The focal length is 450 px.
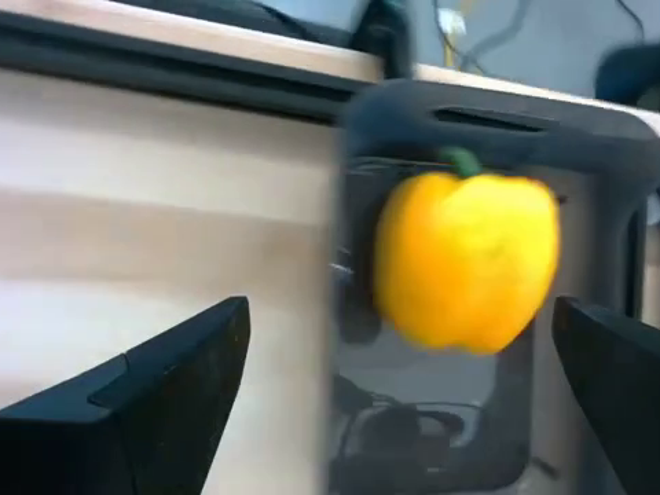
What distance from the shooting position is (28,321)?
0.22 meters

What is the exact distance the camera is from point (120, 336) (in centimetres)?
22.0

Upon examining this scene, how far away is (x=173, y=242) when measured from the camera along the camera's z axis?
0.23m

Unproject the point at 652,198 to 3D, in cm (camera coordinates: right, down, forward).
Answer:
(18.8, -2.9, 24.3)

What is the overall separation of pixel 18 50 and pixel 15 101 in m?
0.02

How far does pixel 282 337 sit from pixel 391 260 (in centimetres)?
8.2

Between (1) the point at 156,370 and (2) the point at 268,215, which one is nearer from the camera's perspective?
(1) the point at 156,370

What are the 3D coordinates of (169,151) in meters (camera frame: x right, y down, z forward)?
(-0.078, -0.047, 0.228)

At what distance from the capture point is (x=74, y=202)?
0.725 feet

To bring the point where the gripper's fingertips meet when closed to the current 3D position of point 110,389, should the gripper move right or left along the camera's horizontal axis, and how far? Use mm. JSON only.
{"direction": "left", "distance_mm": 52}

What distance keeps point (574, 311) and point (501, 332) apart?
85 mm

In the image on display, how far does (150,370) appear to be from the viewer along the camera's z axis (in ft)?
0.24

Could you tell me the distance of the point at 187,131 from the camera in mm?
229

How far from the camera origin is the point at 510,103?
178 millimetres

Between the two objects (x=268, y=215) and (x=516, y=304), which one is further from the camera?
(x=268, y=215)

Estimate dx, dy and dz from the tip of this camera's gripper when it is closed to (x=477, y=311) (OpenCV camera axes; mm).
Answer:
(37, 6, 61)

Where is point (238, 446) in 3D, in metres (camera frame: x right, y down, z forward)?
(-0.044, 0.098, 0.224)

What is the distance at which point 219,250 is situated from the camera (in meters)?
0.23

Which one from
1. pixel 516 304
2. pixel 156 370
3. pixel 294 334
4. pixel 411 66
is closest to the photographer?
pixel 156 370

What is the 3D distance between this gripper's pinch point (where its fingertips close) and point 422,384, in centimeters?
14.4

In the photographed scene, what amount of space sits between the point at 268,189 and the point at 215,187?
2.6 centimetres

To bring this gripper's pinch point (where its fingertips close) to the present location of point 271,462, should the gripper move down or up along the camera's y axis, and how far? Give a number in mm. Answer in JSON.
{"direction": "down", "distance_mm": 89}

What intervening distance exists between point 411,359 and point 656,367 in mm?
173

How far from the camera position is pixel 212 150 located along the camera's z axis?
23.0 centimetres

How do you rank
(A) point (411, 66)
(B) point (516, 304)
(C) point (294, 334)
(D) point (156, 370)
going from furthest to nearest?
1. (C) point (294, 334)
2. (A) point (411, 66)
3. (B) point (516, 304)
4. (D) point (156, 370)

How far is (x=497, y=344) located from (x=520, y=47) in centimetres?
123.7
